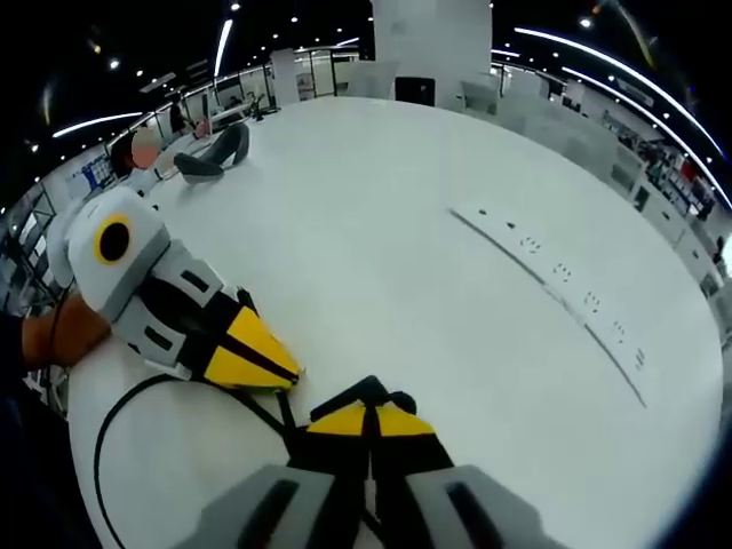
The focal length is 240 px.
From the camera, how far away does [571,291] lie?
0.168m

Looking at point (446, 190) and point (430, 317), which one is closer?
point (430, 317)

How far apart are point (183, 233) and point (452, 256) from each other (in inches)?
13.45

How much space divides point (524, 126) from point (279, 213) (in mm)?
2205

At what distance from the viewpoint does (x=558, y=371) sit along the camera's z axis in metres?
0.127

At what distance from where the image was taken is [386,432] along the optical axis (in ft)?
0.282

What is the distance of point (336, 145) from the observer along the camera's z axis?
16.08 inches

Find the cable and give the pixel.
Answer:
[97, 458]

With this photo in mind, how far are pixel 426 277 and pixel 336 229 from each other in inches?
3.97

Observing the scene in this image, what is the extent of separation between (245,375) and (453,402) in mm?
119

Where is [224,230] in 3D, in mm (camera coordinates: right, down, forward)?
(-173, -76, 249)

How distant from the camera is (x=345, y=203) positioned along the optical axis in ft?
0.855

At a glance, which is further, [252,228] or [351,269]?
[252,228]

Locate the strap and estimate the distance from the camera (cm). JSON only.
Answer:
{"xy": [368, 388], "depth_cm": 13.3}

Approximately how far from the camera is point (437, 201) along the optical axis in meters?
0.256

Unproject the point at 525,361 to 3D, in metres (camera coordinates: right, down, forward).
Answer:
(0.108, 0.047, 0.136)

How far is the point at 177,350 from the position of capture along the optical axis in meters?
0.105

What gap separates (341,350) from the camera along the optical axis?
0.151 metres

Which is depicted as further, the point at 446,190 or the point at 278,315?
the point at 446,190
